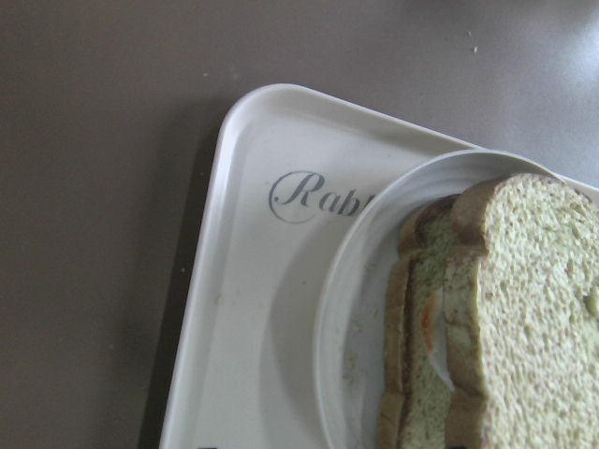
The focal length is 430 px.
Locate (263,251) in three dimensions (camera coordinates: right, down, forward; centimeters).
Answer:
(-1.6, 1.1, 19.7)

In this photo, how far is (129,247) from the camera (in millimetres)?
175

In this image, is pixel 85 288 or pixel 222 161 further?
pixel 222 161

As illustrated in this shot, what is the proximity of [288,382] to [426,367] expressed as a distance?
60 millimetres

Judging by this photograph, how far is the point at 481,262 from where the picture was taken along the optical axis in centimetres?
16.4

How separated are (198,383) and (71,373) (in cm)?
4.7

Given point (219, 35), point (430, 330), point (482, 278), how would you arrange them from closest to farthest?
point (482, 278) → point (430, 330) → point (219, 35)

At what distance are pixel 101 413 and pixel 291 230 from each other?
4.23 inches

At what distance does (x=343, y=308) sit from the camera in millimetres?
198

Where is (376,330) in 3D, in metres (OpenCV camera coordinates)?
(0.036, 0.049, 0.204)

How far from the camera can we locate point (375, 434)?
0.20 m

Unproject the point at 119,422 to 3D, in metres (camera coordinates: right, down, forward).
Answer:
(-0.069, 0.075, 0.166)

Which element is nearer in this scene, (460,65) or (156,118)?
(156,118)

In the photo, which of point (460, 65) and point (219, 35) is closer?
point (219, 35)

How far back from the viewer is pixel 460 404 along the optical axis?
15.6 centimetres

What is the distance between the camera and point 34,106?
6.63 inches

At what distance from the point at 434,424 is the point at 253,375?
7.6 centimetres

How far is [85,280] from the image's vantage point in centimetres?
16.7

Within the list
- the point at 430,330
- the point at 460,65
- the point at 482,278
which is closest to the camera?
the point at 482,278

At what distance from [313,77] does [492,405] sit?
169mm

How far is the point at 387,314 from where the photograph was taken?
20.2cm

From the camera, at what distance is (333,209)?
0.22 meters

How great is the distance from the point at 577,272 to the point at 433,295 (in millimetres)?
66
